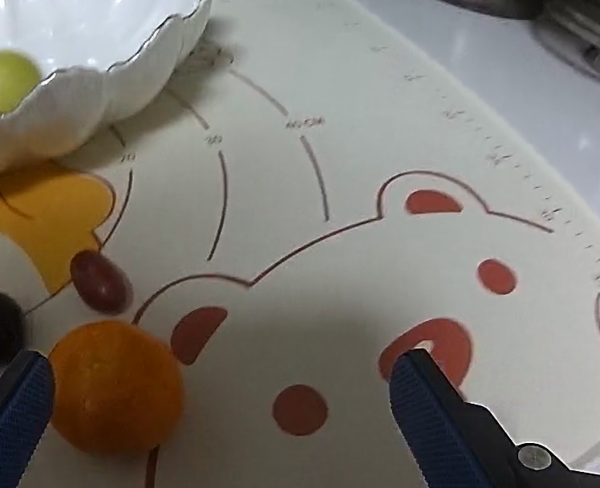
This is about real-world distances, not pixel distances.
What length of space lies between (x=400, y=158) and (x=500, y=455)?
0.706ft

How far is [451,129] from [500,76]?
11.5 centimetres

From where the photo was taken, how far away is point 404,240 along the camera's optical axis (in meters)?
0.23

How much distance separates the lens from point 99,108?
0.21m

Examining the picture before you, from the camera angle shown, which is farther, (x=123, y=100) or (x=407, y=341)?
(x=123, y=100)

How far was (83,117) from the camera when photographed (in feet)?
0.67

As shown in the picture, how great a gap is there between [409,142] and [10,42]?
1.049 feet

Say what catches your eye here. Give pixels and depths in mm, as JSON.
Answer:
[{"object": "mat", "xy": [574, 309], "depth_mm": 211}]

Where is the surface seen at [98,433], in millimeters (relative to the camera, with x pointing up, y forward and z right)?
(-57, 130, -58)

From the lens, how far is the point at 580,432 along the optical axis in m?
0.17

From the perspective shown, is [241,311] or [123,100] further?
[123,100]

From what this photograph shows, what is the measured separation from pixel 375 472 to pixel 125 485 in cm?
8.4

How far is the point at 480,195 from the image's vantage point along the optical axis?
0.852ft

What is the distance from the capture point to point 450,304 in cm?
20.8

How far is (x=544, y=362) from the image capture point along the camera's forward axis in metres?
0.19

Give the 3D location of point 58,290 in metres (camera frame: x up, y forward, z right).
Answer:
(-0.021, 0.192, -0.102)

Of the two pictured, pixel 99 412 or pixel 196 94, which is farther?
pixel 196 94

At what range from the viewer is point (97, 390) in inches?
5.17
